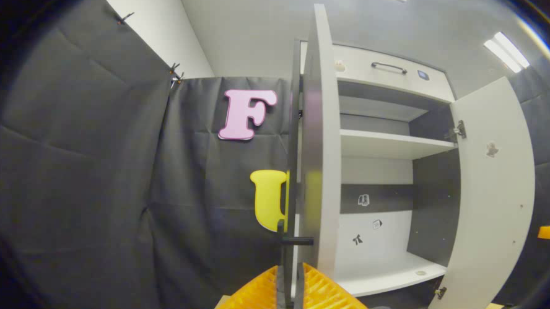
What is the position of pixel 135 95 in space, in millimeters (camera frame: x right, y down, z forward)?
(-281, -141, 311)

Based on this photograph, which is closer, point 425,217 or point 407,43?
point 425,217

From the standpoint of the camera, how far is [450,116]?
0.197 m

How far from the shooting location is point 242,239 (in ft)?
1.164

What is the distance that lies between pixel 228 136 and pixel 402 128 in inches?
13.50

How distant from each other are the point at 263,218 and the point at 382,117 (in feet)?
1.000

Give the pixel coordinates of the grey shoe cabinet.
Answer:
(382, 142)

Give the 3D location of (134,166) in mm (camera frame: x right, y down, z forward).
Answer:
(-267, 21, 306)

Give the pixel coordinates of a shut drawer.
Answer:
(388, 68)

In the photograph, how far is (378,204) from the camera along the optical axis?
290 mm

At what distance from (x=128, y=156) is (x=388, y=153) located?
1.453ft

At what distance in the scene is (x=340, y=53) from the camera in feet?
0.680

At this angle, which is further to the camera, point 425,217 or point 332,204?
point 425,217

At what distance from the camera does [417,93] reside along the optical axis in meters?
0.197

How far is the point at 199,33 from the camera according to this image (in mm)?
815

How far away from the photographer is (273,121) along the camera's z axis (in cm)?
42.1

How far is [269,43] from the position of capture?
925 millimetres

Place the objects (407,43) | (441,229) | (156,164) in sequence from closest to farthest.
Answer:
(441,229) < (156,164) < (407,43)

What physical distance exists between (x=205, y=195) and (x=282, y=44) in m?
0.971
